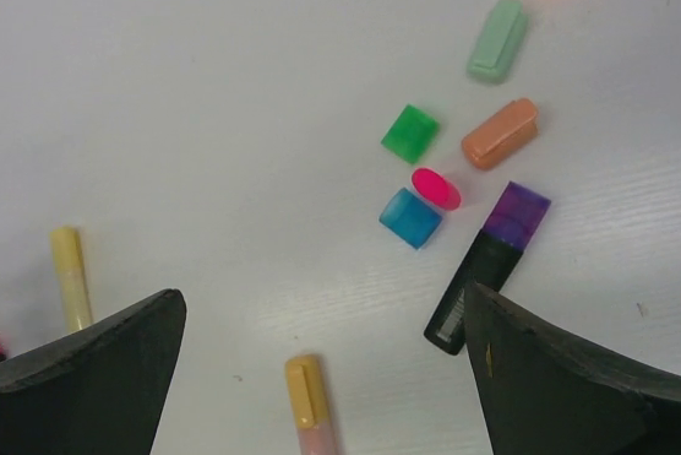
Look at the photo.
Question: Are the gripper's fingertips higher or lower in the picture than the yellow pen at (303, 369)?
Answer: In the picture, the gripper's fingertips appear higher than the yellow pen at (303, 369).

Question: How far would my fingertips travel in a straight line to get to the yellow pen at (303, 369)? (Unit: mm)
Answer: I estimate 181 millimeters.

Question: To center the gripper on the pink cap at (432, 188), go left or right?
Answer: From what I can see, right.

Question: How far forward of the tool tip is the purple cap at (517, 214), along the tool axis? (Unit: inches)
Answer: I'd say 3.9 inches.

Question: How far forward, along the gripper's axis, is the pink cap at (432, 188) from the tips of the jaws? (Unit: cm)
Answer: Roughly 11.6 centimeters.

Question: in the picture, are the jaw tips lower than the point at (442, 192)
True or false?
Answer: True.

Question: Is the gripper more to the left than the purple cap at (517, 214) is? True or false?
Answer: true

